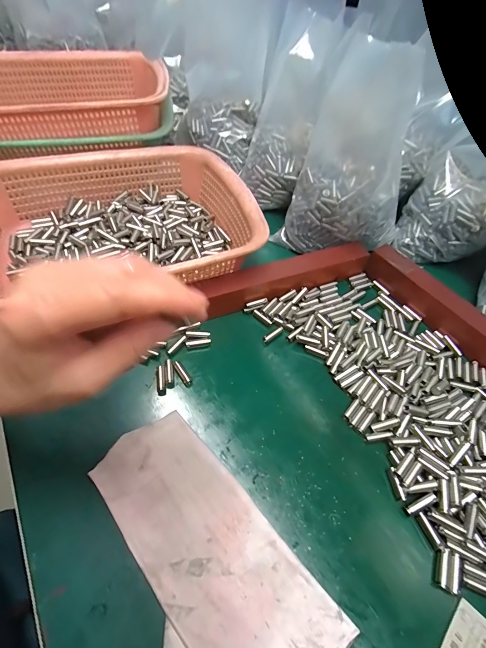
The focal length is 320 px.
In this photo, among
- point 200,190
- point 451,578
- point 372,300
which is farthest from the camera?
point 200,190

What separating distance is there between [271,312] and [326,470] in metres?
0.161

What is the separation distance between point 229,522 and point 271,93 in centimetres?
47.5

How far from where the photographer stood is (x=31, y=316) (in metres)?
0.125

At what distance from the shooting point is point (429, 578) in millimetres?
227

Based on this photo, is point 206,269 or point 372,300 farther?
point 372,300

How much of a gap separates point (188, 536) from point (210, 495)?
30 millimetres

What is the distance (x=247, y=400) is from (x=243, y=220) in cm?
20.1

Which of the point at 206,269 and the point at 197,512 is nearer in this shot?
the point at 197,512

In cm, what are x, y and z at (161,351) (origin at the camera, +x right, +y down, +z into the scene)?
(-8.1, 2.8, 31.8)

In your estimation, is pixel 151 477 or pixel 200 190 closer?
pixel 151 477

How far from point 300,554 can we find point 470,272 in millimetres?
384

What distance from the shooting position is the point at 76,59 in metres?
0.481

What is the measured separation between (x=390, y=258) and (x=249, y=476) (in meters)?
0.284

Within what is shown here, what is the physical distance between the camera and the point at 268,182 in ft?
1.424

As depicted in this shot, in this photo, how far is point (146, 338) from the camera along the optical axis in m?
0.163

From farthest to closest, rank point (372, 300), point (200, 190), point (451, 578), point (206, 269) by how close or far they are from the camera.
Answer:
point (200, 190)
point (372, 300)
point (206, 269)
point (451, 578)

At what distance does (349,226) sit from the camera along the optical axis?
368 mm

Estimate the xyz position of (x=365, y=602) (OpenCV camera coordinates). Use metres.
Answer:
(0.084, 0.190, 0.219)

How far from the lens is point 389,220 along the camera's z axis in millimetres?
388

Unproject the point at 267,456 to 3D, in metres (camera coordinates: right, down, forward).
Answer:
(0.021, 0.111, 0.271)

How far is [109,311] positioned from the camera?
12.9 cm

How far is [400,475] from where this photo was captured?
10.12 inches
